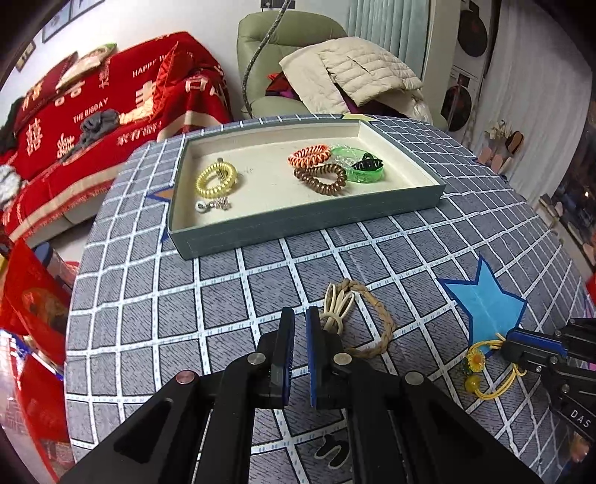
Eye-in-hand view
Quick check: the brown coil at (307, 175) wider than 0.1 meters? True or false? False
I'm trying to tell which is farther from the camera, the cream tray or the brown coil at (307, 175). The brown coil
What's the z-distance of the orange coil at (309, 157) from the camera in m? 0.245 meters
If I drew a straight line from the cream tray at (261, 220) to the orange coil at (309, 157), how long would it be in m? 0.115 meters
